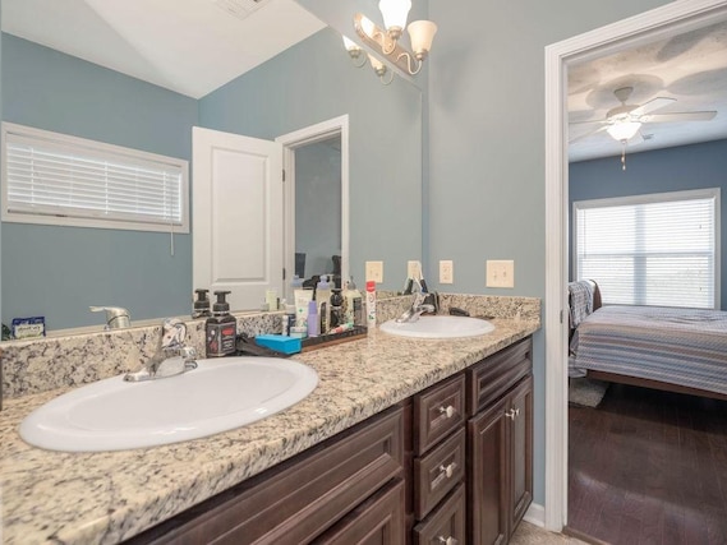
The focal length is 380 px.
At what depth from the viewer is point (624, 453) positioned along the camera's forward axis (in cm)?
214

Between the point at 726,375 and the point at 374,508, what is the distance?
308 centimetres

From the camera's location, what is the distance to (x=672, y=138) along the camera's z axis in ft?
13.9

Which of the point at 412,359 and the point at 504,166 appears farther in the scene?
the point at 504,166

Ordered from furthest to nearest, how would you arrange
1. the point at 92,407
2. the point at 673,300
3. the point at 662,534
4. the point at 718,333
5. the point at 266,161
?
the point at 673,300
the point at 718,333
the point at 662,534
the point at 266,161
the point at 92,407

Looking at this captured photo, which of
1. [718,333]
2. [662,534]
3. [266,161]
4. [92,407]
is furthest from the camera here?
[718,333]

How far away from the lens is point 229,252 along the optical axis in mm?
1159

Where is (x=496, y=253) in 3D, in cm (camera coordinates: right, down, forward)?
(62, -9, 174)

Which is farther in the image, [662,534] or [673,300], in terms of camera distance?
[673,300]

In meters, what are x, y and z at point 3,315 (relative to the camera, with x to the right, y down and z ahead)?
(-0.73, 0.09, 0.80)

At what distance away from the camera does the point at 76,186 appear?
86 centimetres

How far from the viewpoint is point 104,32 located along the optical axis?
904 mm

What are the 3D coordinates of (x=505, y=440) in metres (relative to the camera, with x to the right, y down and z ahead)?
(0.50, 0.59, 1.30)

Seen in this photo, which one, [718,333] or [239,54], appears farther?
[718,333]

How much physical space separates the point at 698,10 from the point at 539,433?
169 centimetres

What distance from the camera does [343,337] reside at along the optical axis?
127 centimetres

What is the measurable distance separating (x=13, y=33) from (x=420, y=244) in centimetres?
155

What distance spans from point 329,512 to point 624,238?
5727 mm

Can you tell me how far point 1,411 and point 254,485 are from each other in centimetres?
50

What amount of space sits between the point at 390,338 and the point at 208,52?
3.43ft

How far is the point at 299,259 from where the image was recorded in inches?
54.2

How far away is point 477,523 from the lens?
3.69 ft

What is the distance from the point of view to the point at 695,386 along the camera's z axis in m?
2.59
